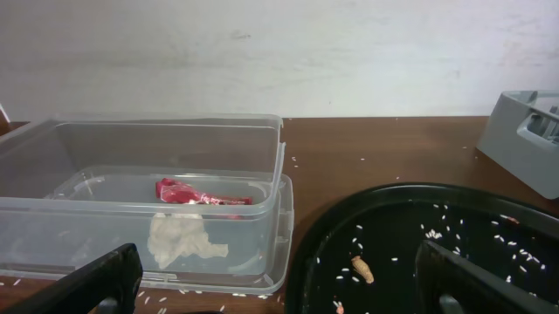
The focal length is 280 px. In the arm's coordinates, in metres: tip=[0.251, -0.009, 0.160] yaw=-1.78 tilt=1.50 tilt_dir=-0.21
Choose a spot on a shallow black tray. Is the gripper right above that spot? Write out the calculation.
Shallow black tray: at (390, 209)
Where the gripper would land: below the picture
Error right in the picture ≈ 0.143 m
Error up in the picture ≈ 0.215 m
Picture right, in the arm's axes = (cos(yaw), sin(yaw)) = (cos(-1.78), sin(-1.78)) = (-0.208, -0.978)
Picture up, in the arm's axes = (-sin(yaw), cos(yaw)) = (0.978, -0.208)
Move = error right * picture right + error up * picture up = 0.143 * (-0.208, -0.978) + 0.215 * (0.978, -0.208) = (0.181, -0.185) m
Goal = tip + move = (0.251, -0.009) + (0.181, -0.185) = (0.432, -0.194) m
Distance to move = sqrt(0.181^2 + (-0.185)^2) = 0.259 m
Lined up (within 0.02 m)? 0.259 >= 0.02, so no
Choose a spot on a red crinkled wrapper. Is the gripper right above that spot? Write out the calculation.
Red crinkled wrapper: at (175, 192)
Where the gripper would land: below the picture
Error right in the picture ≈ -0.133 m
Error up in the picture ≈ 0.225 m
Picture right, in the arm's axes = (cos(yaw), sin(yaw)) = (cos(-1.78), sin(-1.78)) = (-0.208, -0.978)
Picture up, in the arm's axes = (-sin(yaw), cos(yaw)) = (0.978, -0.208)
Move = error right * picture right + error up * picture up = -0.133 * (-0.208, -0.978) + 0.225 * (0.978, -0.208) = (0.248, 0.083) m
Goal = tip + move = (0.251, -0.009) + (0.248, 0.083) = (0.499, 0.074) m
Distance to move = sqrt(0.248^2 + 0.083^2) = 0.262 m
Lined up (within 0.02 m)? 0.262 >= 0.02, so no
